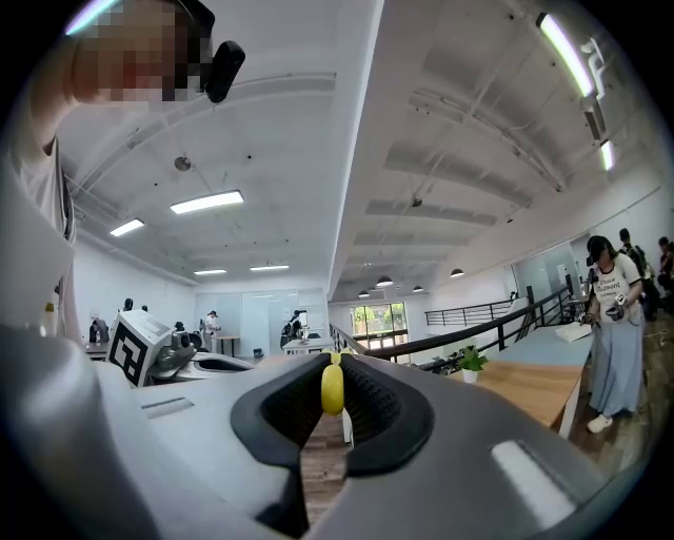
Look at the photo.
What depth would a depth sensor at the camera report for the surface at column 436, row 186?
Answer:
The surface at column 436, row 186 appears at a camera distance of 2.98 m.
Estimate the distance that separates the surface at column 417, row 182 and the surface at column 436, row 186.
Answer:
The real-world distance between the surface at column 417, row 182 and the surface at column 436, row 186 is approximately 0.55 m.
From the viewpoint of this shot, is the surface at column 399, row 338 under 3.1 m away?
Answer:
Nope.
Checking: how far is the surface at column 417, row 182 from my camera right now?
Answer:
Measured from the camera, the surface at column 417, row 182 is 2.89 m away.
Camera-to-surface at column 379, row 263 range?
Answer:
The range from the camera to the surface at column 379, row 263 is 6.31 m.
